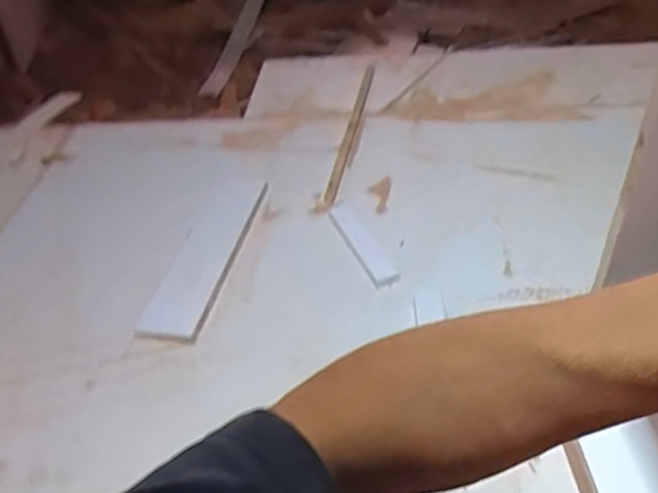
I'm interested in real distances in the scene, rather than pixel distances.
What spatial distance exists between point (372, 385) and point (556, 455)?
523 millimetres

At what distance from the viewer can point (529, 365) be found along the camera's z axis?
0.26 meters

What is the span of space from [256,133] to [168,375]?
0.59 m

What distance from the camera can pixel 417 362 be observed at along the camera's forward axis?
0.29m

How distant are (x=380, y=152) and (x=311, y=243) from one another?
0.26 metres

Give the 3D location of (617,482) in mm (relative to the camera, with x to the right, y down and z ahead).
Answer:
(298, 243, 602)

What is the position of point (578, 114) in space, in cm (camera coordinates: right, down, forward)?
(50.7, -26.7, 118.8)

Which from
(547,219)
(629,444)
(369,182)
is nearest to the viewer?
(629,444)

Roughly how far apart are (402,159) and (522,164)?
0.23 m

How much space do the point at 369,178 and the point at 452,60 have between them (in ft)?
1.97

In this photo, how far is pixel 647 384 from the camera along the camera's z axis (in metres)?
0.23

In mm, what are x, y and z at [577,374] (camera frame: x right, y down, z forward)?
(103, 53, 242)

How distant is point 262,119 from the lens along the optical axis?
1.28 meters

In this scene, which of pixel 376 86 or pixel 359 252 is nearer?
pixel 359 252

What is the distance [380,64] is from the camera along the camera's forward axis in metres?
1.46

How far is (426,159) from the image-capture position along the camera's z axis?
1.14 m

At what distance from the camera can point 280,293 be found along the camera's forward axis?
952 millimetres

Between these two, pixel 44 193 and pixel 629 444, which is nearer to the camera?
pixel 629 444

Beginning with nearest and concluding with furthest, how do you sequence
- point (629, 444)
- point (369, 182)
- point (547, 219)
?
1. point (629, 444)
2. point (547, 219)
3. point (369, 182)

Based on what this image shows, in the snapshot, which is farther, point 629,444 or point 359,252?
point 359,252

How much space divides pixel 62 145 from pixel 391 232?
74.9cm

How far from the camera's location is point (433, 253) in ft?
3.23

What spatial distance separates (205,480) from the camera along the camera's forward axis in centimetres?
28.7
